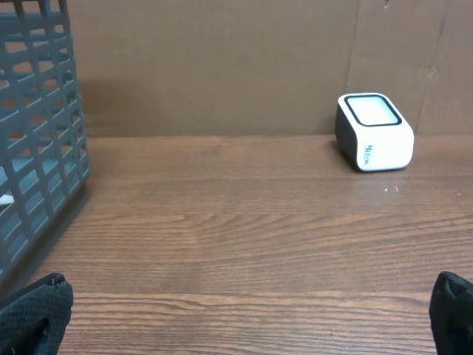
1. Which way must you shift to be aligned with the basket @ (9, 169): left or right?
Left
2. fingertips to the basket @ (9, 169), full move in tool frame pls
Left by 197 millimeters; down by 38 millimeters; forward by 172 millimeters
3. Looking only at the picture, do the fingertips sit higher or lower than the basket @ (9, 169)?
Lower
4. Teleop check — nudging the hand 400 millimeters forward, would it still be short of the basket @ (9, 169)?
No
